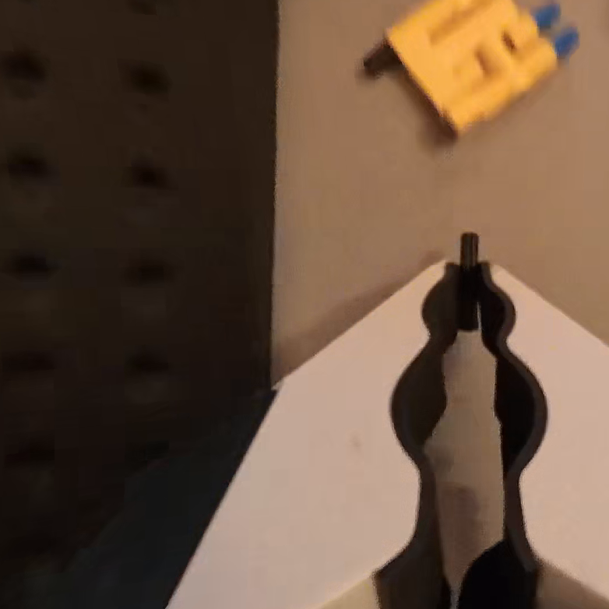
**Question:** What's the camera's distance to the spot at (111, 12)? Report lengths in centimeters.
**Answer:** 15.7 centimeters.

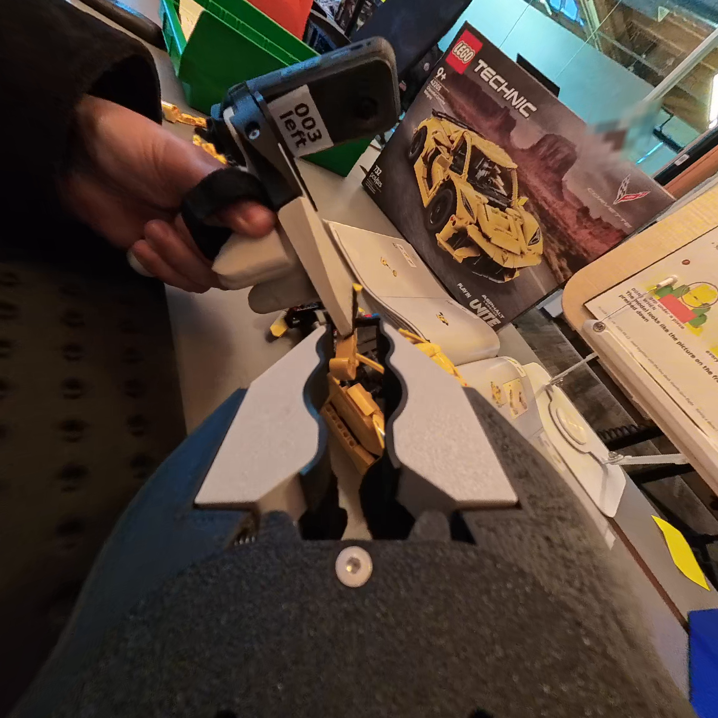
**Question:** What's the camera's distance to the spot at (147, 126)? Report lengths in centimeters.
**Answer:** 15.3 centimeters.

